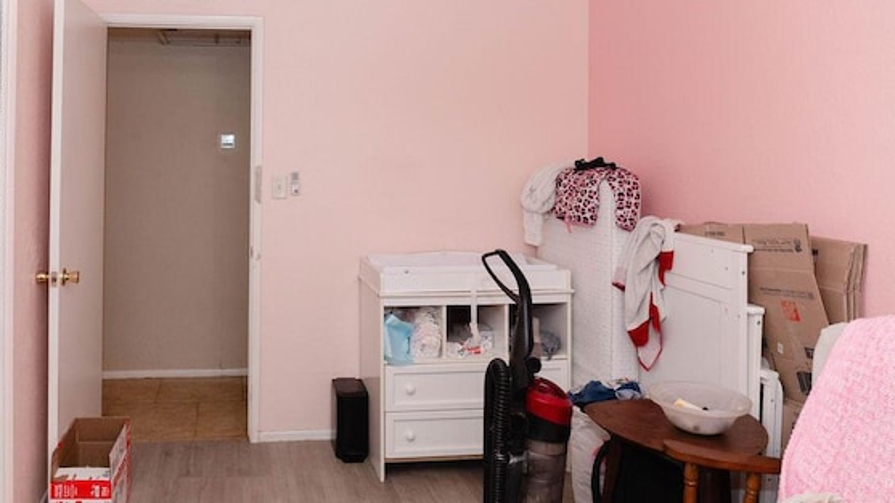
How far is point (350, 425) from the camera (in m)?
4.01
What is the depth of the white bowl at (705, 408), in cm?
270.1
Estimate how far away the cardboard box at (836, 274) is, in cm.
260.4
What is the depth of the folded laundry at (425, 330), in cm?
383.8
